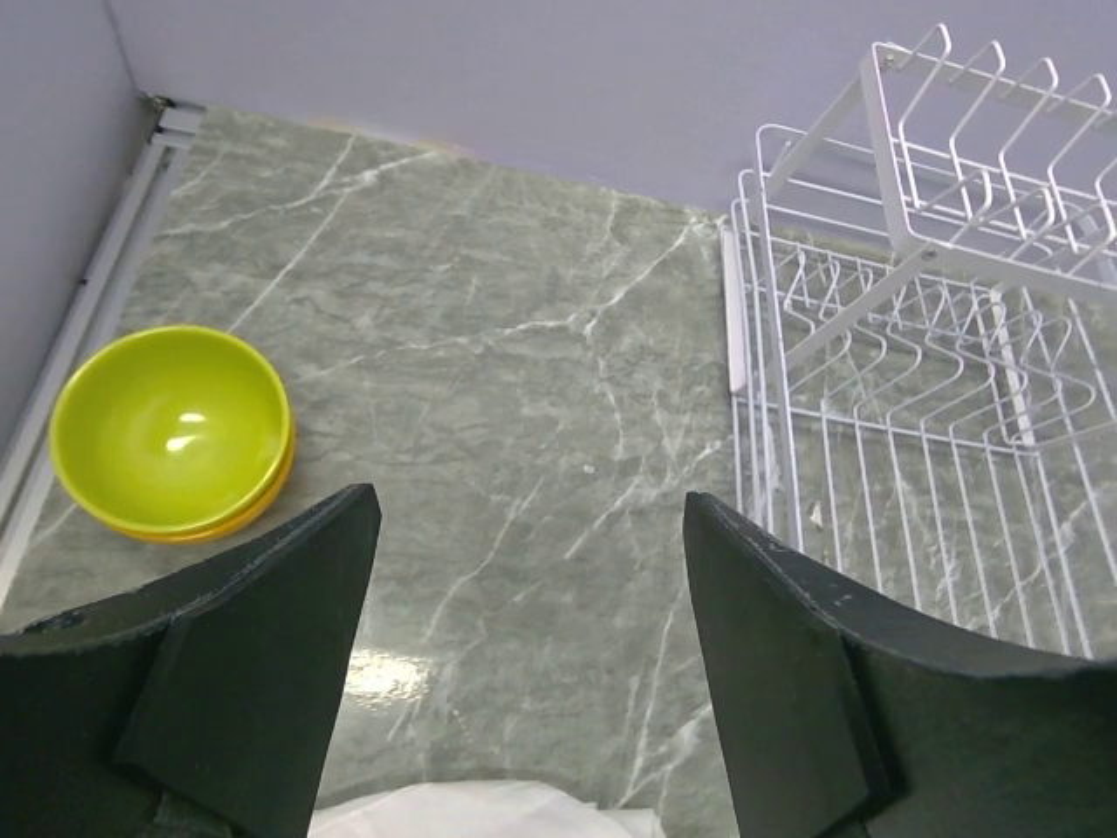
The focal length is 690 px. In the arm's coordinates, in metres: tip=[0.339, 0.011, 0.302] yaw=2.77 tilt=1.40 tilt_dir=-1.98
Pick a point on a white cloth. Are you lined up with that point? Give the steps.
White cloth: pixel (501, 807)
Spot straight below the gripper: (430, 691)
Offset right in the picture ≈ 0.039 m
Offset up in the picture ≈ -0.059 m
Picture right, in the arm's axes = (cos(yaw), sin(yaw)) = (cos(2.77), sin(2.77)) = (-0.932, 0.363)
Picture up, in the arm's axes = (-sin(yaw), cos(yaw)) = (-0.363, -0.932)
Move = offset right × picture right + offset up × picture up = 0.039 × (-0.932, 0.363) + (-0.059) × (-0.363, -0.932) = (-0.015, 0.069) m
New position = tip + move = (0.339, 0.011) + (-0.015, 0.069) = (0.324, 0.080) m
Distance to move = √((-0.015)² + 0.069²) = 0.071 m
Lined up (within 0.02 m)? 0.071 ≥ 0.02, so no
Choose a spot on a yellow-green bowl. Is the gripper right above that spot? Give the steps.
Yellow-green bowl: pixel (171, 419)
Spot straight below the gripper: (430, 691)
Offset right in the picture ≈ -0.164 m
Offset up in the picture ≈ 0.131 m
Picture right, in the arm's axes = (cos(yaw), sin(yaw)) = (cos(2.77), sin(2.77)) = (-0.932, 0.363)
Picture up, in the arm's axes = (-sin(yaw), cos(yaw)) = (-0.363, -0.932)
Move = offset right × picture right + offset up × picture up = -0.164 × (-0.932, 0.363) + 0.131 × (-0.363, -0.932) = (0.105, -0.182) m
New position = tip + move = (0.339, 0.011) + (0.105, -0.182) = (0.444, -0.171) m
Distance to move = √(0.105² + (-0.182)²) = 0.210 m
Lined up (within 0.02 m)? 0.210 ≥ 0.02, so no
